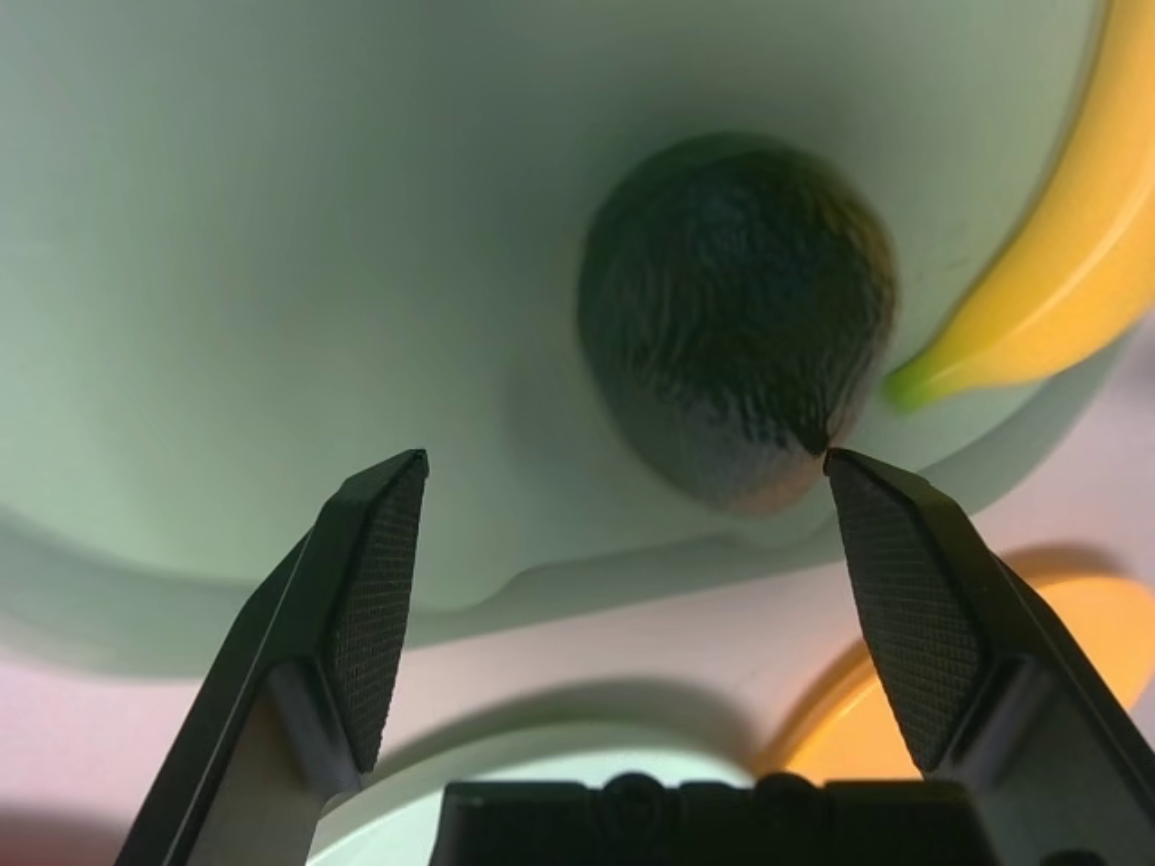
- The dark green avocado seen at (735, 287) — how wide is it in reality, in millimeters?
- about 66 mm
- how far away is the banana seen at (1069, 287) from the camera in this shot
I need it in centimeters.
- about 17.5 cm
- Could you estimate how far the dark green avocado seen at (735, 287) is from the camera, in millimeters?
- about 135 mm
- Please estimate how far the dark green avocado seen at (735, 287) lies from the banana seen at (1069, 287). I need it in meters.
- about 0.101 m
